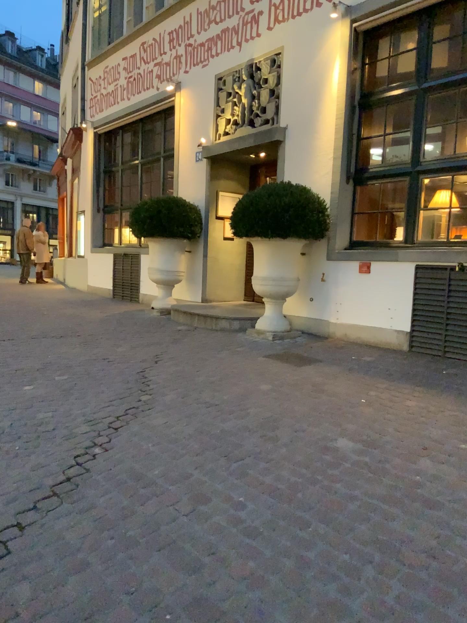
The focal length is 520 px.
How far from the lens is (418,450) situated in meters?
2.79

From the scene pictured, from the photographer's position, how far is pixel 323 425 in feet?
10.4

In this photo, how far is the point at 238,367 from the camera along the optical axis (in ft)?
14.9

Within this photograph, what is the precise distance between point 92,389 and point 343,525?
7.95 ft

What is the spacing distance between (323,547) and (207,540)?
0.46 metres

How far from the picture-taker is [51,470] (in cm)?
269

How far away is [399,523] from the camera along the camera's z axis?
6.98 ft

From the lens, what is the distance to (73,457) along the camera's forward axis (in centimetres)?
283

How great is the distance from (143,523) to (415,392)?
7.70ft

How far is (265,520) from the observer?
7.13 ft

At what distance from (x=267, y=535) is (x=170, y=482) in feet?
2.12

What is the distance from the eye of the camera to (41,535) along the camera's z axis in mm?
2143

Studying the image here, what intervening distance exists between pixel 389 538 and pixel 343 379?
83.4 inches

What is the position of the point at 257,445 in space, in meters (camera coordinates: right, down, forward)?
(0.14, 0.80, 2.92)

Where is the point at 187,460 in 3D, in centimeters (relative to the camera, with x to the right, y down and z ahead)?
(-24, 83, 277)

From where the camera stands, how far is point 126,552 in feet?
6.59

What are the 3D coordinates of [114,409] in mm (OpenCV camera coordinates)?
(-817, 719, 3568)
